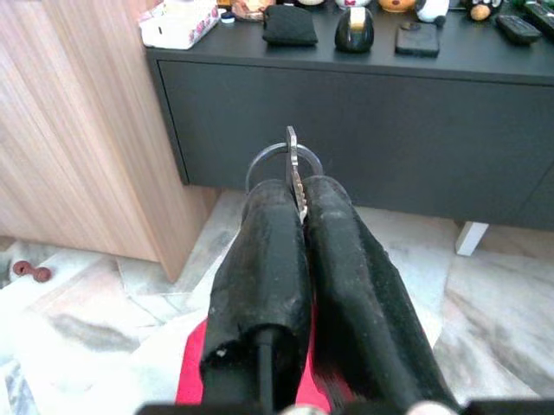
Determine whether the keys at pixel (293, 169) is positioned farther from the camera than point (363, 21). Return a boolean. False
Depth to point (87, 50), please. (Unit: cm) 53.9 centimeters.
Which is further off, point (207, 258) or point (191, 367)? Point (207, 258) lies farther out.
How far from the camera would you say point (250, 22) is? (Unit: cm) Estimated at 75.8 centimeters.
